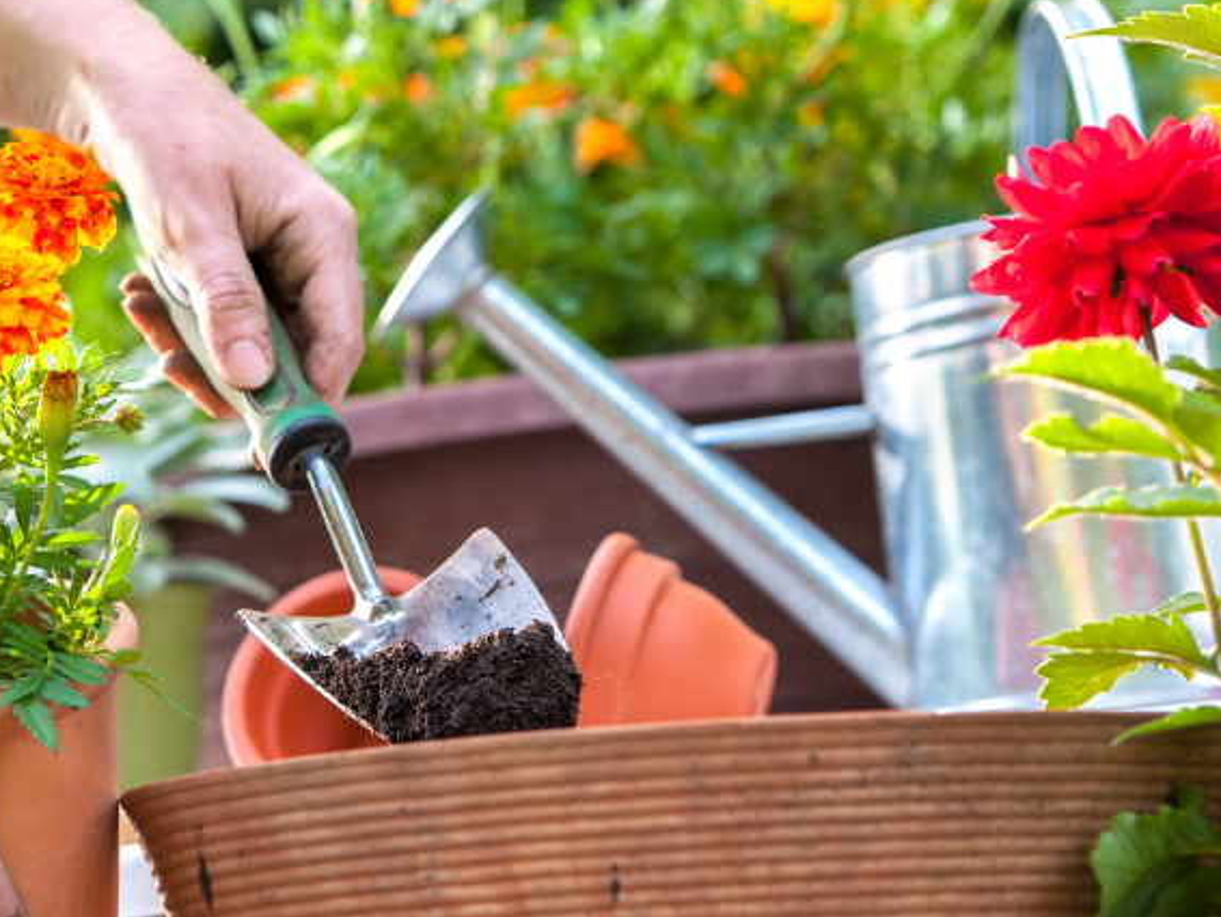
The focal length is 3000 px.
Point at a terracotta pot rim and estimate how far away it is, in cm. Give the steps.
Pixel: (628, 743)
Edge pixels: (128, 795), (1137, 717)
Size in pixels = √((1137 − 128)² + (795 − 717)²) = 1012 px
Physical size ≈ 34.5 cm
Depth = focal length × physical size / size in pixels = 3000 × 34.5 / 1012 = 102.3 cm
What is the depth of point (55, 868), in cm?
116.7
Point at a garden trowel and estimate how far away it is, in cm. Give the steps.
Pixel: (313, 471)
Edge pixels: (145, 264), (456, 648)
Size in pixels = √((456 − 145)² + (648 − 264)²) = 494 px
Physical size ≈ 21.0 cm
Depth = focal length × physical size / size in pixels = 3000 × 21.0 / 494 = 127.5 cm
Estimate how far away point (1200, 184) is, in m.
1.090
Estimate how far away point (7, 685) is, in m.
1.146
